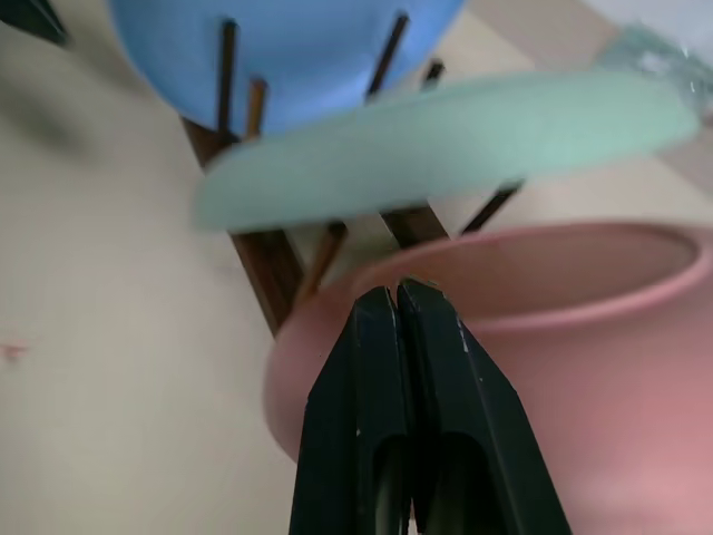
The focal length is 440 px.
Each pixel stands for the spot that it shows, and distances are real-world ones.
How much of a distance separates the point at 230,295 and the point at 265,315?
1.13 inches

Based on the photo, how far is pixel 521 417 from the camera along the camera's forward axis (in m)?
0.062

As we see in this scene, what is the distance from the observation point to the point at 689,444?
0.078 m

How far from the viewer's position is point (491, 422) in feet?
0.197

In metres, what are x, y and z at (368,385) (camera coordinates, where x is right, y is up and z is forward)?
(0.003, -0.017, 0.064)

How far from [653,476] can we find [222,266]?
217mm

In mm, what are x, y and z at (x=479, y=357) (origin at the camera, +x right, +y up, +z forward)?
(21, -14, 70)

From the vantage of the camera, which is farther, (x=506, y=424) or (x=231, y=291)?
(x=231, y=291)

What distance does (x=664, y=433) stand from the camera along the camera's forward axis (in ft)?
0.263

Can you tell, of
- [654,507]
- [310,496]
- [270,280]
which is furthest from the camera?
[270,280]

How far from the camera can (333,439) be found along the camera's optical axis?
59 mm

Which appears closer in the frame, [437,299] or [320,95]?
[437,299]

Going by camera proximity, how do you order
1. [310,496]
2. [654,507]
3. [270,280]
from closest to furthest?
1. [310,496]
2. [654,507]
3. [270,280]

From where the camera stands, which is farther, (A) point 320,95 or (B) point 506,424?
(A) point 320,95

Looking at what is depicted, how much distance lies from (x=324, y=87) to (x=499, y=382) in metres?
0.247

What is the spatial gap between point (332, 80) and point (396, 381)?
248mm

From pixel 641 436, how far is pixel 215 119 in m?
0.225

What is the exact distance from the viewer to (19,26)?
18.0 cm

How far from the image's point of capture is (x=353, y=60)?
267 mm

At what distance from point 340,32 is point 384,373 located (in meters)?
0.238

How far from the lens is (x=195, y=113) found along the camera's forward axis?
22.8 cm

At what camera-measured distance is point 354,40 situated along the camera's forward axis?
0.846 feet

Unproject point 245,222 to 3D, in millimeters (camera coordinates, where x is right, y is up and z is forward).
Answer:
(-26, 11, 110)
